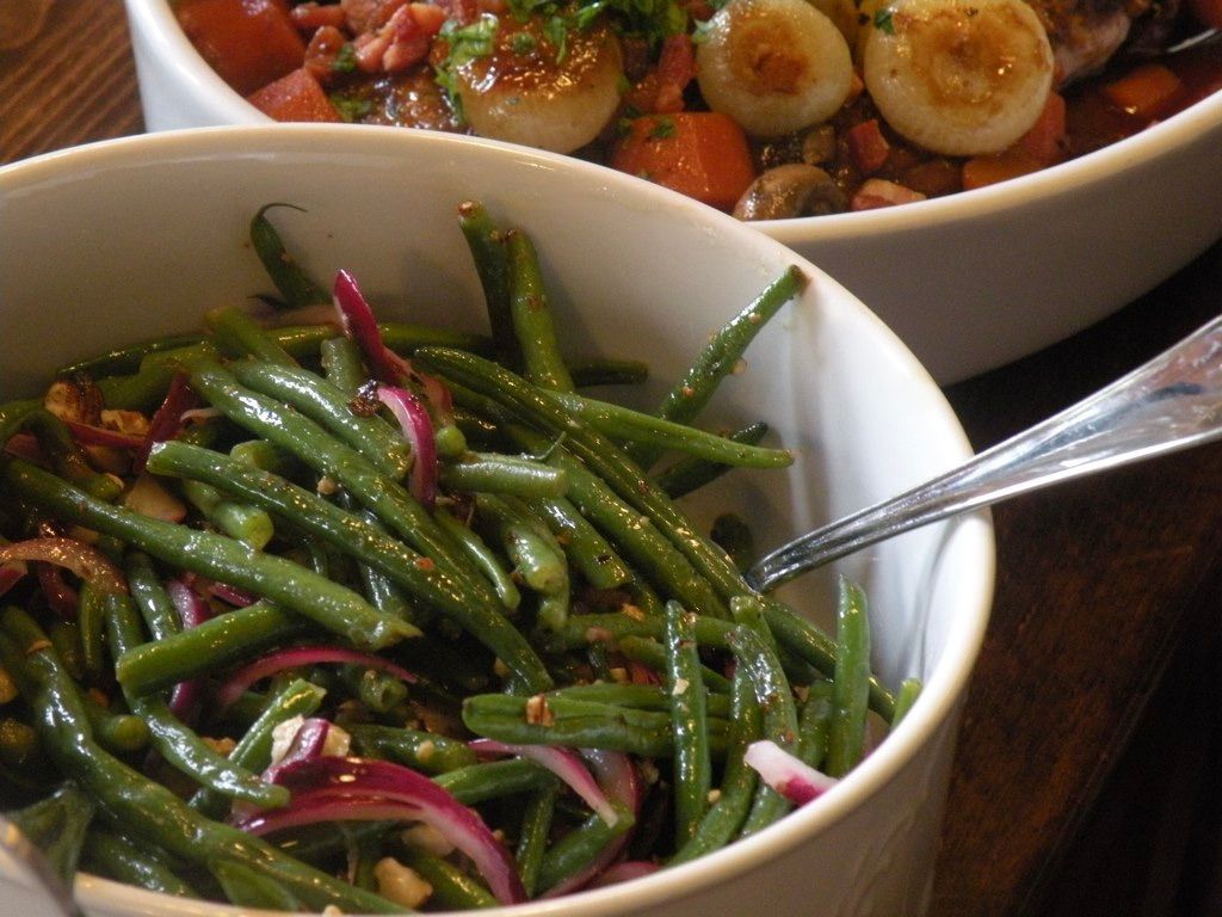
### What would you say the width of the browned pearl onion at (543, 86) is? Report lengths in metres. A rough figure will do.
0.04 metres

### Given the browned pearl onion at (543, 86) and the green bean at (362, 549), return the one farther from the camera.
The browned pearl onion

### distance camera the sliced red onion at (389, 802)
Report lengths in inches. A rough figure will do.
14 inches

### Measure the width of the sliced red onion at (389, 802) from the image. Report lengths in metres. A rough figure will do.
0.01 metres

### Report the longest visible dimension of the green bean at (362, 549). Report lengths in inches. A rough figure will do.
3 inches

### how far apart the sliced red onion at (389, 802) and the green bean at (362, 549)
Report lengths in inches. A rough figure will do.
2 inches

